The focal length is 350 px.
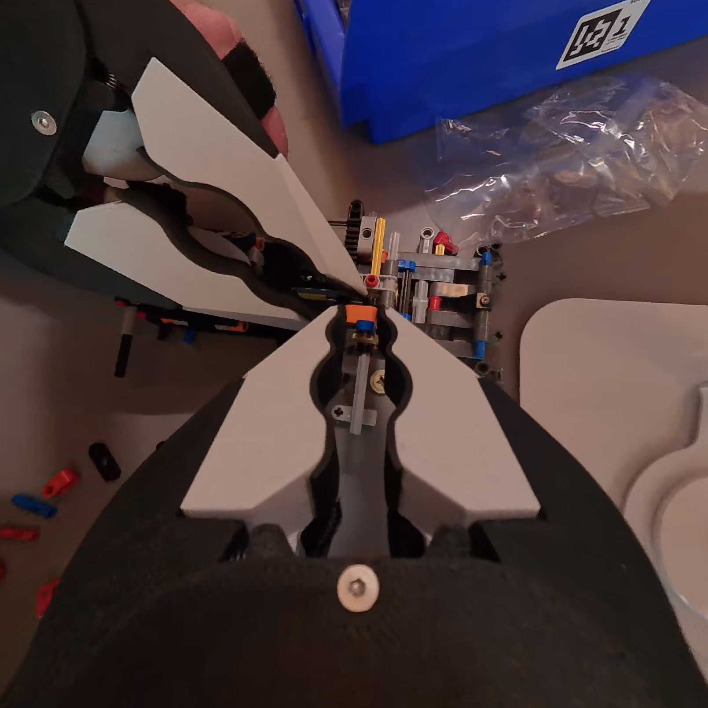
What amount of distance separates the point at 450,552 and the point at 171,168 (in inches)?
5.16

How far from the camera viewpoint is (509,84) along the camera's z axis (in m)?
0.204

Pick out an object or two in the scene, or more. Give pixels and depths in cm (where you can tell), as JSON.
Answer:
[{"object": "grey axle", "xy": [361, 391], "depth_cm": 17.7}, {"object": "clear plastic bag", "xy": [580, 163]}, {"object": "grey table", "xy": [625, 240], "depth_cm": 19.3}, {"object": "blue bin", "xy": [534, 12], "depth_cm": 16.2}, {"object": "lego assembly", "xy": [438, 286], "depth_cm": 18.5}]

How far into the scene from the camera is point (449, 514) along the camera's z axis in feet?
0.215

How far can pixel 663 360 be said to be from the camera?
0.174 metres

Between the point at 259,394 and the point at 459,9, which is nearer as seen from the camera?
the point at 259,394

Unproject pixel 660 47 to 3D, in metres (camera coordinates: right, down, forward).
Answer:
(0.191, -0.191, 0.210)

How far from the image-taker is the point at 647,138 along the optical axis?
7.78 inches

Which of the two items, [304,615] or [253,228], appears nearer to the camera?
[304,615]

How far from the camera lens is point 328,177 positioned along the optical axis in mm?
224

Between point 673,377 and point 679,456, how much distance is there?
0.038 metres

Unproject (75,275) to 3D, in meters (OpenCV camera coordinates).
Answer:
(-0.098, -0.028, 0.126)

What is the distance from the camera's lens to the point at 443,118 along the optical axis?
0.705 ft

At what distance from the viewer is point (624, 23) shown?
18.3cm

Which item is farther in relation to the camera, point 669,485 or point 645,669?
point 669,485

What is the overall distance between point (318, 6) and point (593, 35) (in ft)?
0.496

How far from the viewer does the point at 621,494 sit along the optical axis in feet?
0.540

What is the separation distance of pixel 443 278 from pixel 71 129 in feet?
0.517
